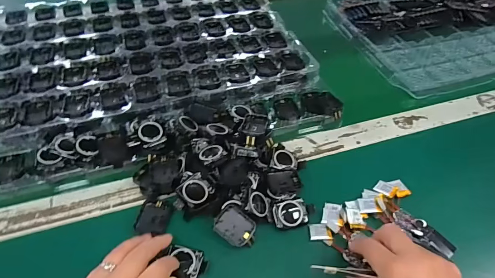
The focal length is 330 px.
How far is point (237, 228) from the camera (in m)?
0.353
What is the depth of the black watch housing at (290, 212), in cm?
37.9
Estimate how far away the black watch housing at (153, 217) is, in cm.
37.0
